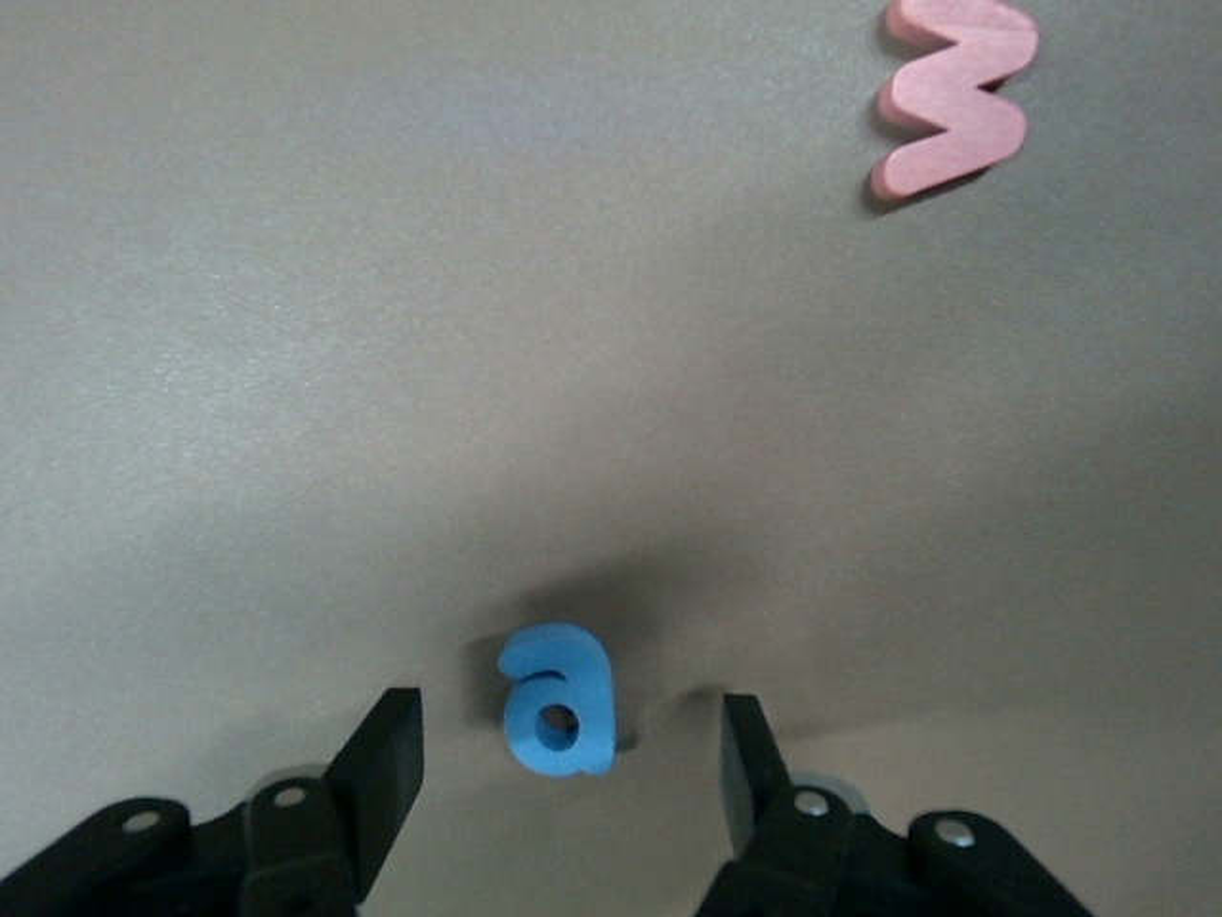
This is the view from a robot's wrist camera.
How broad is the blue rounded a-like letter?
A. 0.5 in
B. 0.2 in
C. 0.3 in
D. 0.9 in
Answer: D. 0.9 in
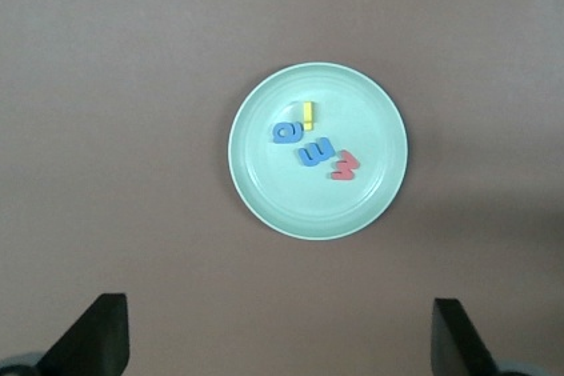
How broad is the round pale mint-green plate?
A. 7.9 in
B. 2.7 in
C. 4.6 in
Answer: A. 7.9 in
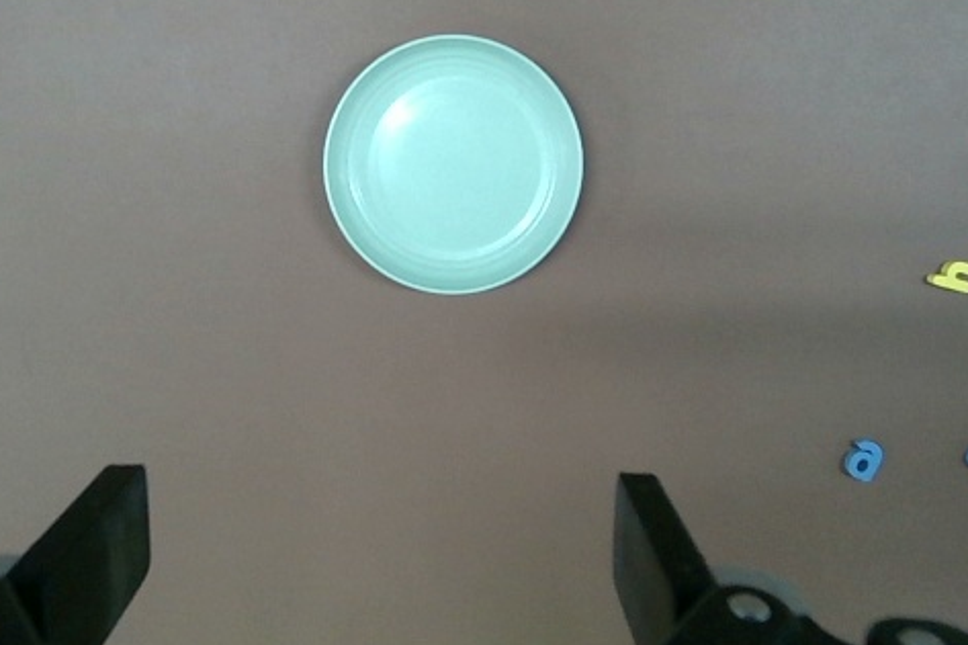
How broad is the pale mint-green plate?
A. 5.3 in
B. 7.8 in
Answer: B. 7.8 in
